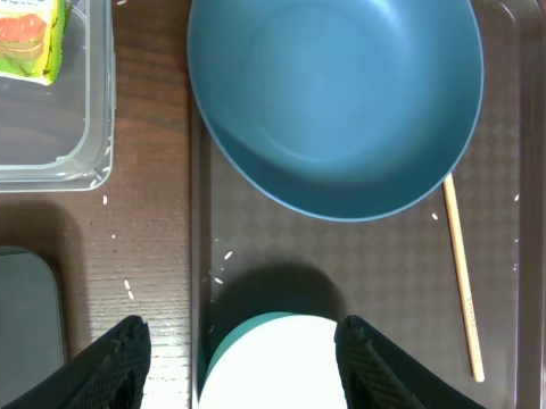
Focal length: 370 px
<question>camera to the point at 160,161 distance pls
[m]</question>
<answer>About 0.247 metres from the camera.</answer>
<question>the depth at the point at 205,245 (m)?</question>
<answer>The depth is 0.254 metres.</answer>
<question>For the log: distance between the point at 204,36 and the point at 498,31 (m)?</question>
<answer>Best guess: 0.262 metres.</answer>
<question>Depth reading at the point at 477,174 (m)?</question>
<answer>Approximately 0.326 metres.</answer>
